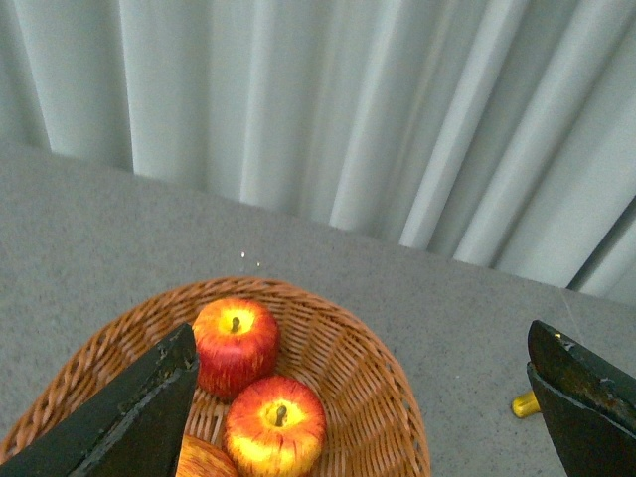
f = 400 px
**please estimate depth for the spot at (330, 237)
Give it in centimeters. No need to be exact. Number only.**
56

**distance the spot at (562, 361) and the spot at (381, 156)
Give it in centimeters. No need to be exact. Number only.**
45

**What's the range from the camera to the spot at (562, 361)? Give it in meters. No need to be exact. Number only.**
0.09

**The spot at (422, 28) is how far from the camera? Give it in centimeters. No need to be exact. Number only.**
43

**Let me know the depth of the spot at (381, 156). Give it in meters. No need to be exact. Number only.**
0.52

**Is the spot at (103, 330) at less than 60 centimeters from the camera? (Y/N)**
Y

